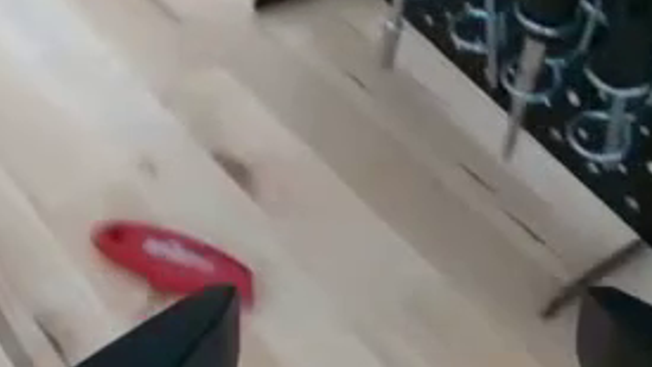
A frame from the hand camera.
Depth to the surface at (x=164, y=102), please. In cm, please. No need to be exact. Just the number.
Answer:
42
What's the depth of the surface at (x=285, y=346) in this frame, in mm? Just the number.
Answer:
332
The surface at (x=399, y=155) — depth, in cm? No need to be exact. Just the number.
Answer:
41
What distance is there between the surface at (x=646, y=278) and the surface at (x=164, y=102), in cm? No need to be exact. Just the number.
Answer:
26
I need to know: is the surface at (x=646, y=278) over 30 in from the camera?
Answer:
no
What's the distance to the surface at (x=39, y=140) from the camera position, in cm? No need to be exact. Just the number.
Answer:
40
